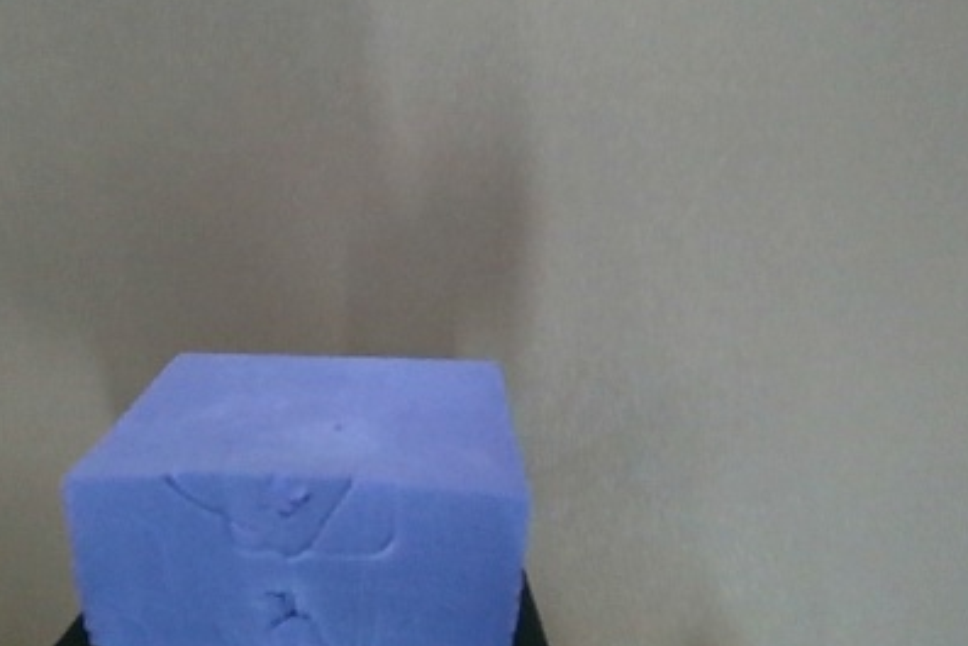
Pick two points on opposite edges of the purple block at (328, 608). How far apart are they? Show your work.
True span ≈ 5.6 cm
Edge pixels: (84, 608), (515, 608)
Span in the image = 515 − 84 = 431 px
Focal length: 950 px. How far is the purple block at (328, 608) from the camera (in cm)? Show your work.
Depth = focal length × true span ÷ span in the image = 950 × 5.6 ÷ 431 = 12.3 cm
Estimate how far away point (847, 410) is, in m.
0.204
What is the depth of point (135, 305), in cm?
20.2
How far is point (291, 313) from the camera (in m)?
0.201
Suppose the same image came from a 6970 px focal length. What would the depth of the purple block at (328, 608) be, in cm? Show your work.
Depth = focal length × true span ÷ span in the image = 6970 × 5.6 ÷ 431 = 90.6 cm
